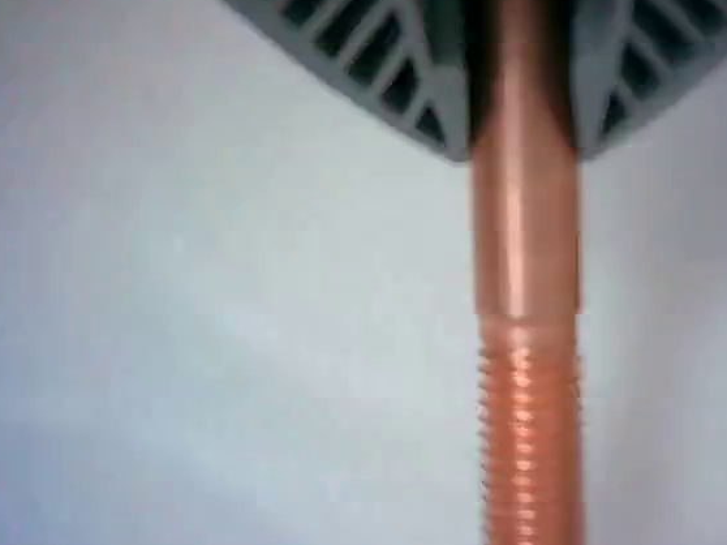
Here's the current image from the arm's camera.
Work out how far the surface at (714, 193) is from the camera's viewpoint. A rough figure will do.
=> 15 cm
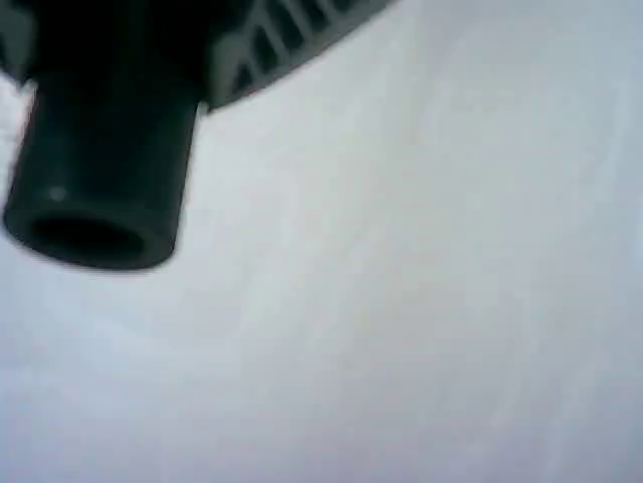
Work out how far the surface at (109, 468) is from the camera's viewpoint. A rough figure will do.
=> 27 cm
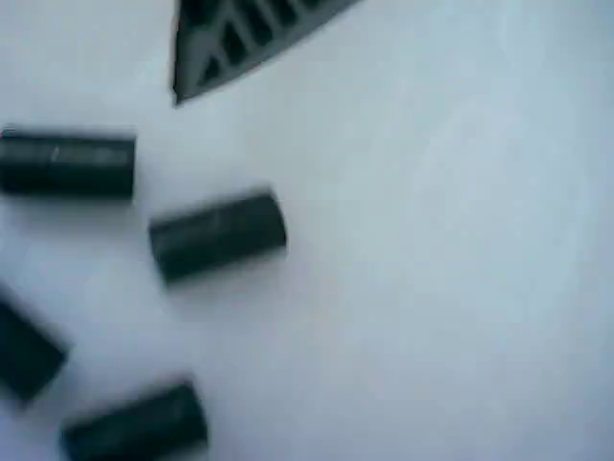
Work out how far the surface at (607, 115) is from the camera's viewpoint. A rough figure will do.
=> 25 cm
